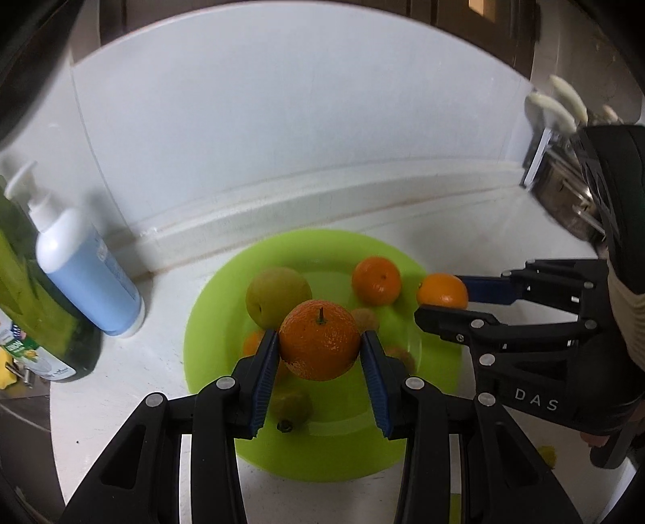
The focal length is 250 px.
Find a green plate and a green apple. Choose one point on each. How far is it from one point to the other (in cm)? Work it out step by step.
Green plate: at (341, 444), depth ≈ 13.4 cm
Green apple: at (276, 290), depth ≈ 17.0 cm
Difference across the image ≈ 11.0 cm
Depth difference = 17.0 - 13.4 = 3.6 cm
Distance = √(difference across the image² + depth difference²) = √(11.0² + 3.6²) = 11.6 cm
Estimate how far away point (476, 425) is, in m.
0.053
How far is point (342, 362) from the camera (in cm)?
10.1
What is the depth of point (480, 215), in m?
0.320
